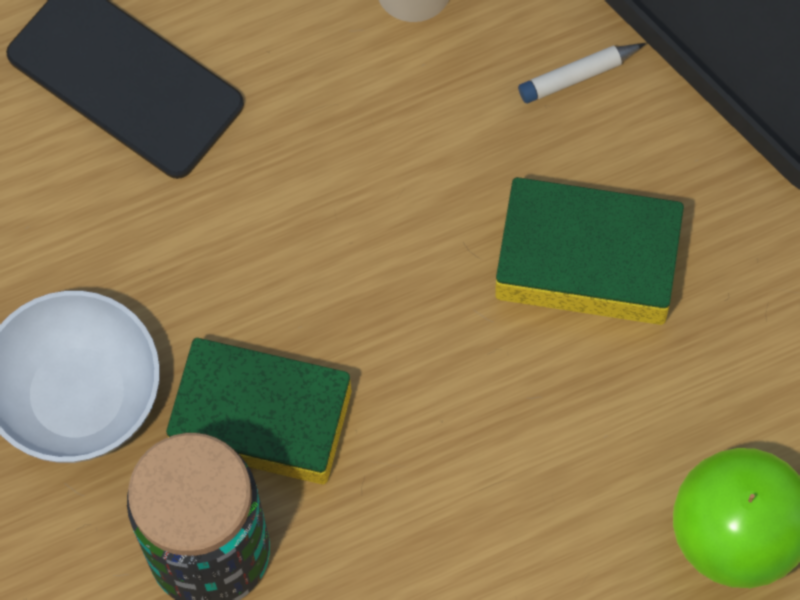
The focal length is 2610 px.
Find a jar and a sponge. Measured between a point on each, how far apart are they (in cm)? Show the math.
Jar: at (198, 518), depth: about 145.7 cm
Sponge: at (263, 408), depth: about 158.6 cm
Difference in the image plane: about 6.3 cm
Depth difference = 158.6 - 145.7 = 12.9 cm
Distance = sqrt(difference in the image plane^2 + depth difference^2) = sqrt(6.3^2 + 12.9^2) = 14.4 cm
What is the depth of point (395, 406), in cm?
161.9
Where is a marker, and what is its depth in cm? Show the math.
Location: (576, 72)
Opposite edges: (520, 95), (644, 44)
Apparent size = sqrt((644 - 520)^2 + (95 - 44)^2) = 134 px
Real size: about 8.9 cm
Depth = focal length * real size / apparent size = 2610 * 8.9 / 134 = 173.4 cm
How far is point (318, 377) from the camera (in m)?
1.59
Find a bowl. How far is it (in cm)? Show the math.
Location: (74, 376)
Opposite edges: (79, 291), (79, 461)
Apparent size = 461 - 291 = 170 px
Real size: about 10.9 cm
Depth = focal length * real size / apparent size = 2610 * 10.9 / 170 = 167.3 cm
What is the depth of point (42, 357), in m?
1.63
